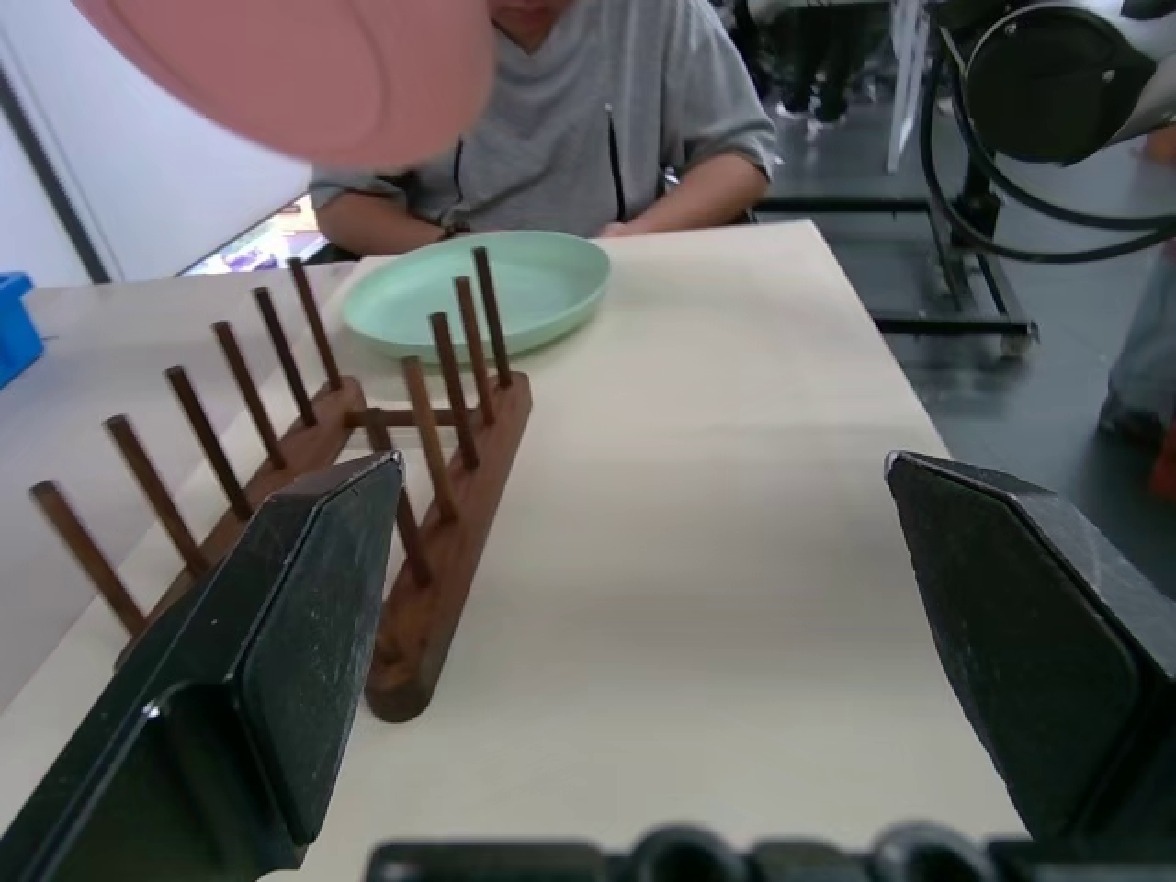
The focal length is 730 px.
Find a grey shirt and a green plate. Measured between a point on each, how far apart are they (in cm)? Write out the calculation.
Grey shirt: at (634, 90), depth ≈ 90.3 cm
Green plate: at (548, 274), depth ≈ 56.9 cm
Difference in the image plane ≈ 32.5 cm
Depth difference = 90.3 - 56.9 = 33.4 cm
Total distance = √(difference in the image plane² + depth difference²) = √(32.5² + 33.4²) = 46.6 cm
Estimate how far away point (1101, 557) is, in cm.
7.0
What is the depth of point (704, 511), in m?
0.321
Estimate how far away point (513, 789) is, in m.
0.225
